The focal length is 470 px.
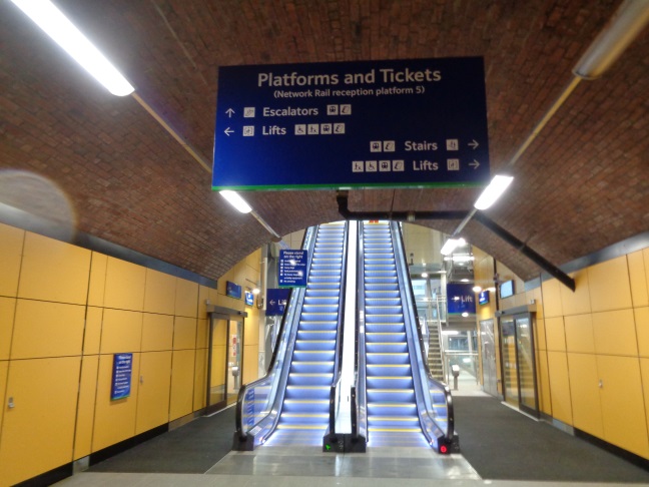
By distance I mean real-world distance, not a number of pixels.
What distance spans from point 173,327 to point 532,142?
683 cm

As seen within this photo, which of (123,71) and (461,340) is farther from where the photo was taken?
(461,340)

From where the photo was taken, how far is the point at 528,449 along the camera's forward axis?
7113 mm

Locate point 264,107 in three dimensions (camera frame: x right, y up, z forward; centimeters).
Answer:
(-49, 112, 391)

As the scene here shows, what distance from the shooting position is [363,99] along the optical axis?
3.82 meters

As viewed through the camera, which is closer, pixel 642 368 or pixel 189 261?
pixel 642 368

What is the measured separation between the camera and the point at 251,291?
14773 mm

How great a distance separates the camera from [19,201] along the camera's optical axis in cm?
516

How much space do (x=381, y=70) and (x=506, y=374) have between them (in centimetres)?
1051

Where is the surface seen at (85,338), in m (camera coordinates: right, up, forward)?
(-3.16, -1.25, 6.26)

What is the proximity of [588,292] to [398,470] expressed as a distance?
4.19 m

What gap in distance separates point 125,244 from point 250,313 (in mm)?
7796

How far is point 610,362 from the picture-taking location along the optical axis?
6879 millimetres

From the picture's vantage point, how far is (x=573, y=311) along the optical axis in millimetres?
8141

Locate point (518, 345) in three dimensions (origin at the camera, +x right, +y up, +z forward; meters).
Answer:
(4.53, -2.38, 11.07)

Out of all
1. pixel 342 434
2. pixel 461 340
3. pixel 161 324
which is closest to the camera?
pixel 342 434

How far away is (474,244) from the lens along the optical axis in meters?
11.0

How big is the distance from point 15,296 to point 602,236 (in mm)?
7501

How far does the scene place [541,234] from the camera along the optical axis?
7.91 metres

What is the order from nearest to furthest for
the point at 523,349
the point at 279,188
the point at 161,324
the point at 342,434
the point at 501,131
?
the point at 279,188 → the point at 501,131 → the point at 342,434 → the point at 161,324 → the point at 523,349

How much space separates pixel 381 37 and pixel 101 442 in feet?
20.4

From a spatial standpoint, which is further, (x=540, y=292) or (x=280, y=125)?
(x=540, y=292)

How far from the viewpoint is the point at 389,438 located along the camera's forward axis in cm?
750
